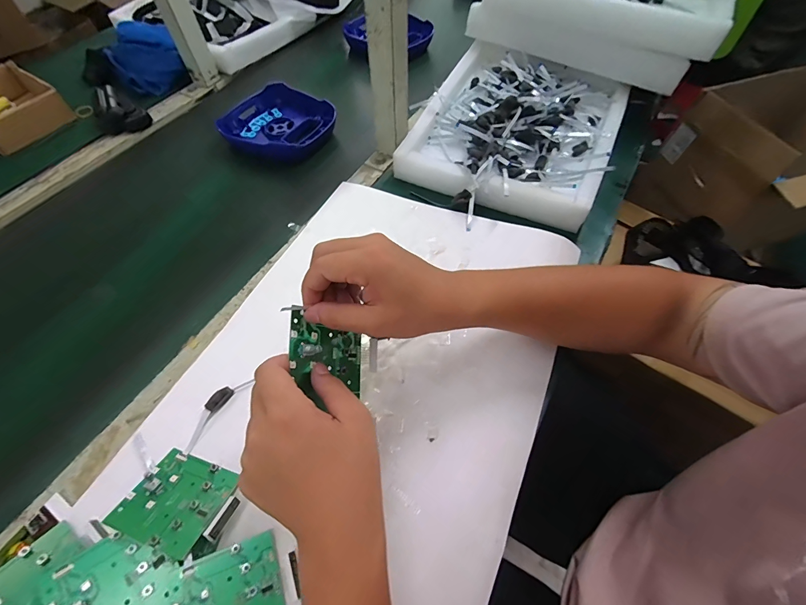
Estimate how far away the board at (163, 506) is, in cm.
32.4
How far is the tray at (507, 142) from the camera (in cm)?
56.6
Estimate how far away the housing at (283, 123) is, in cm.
62.9
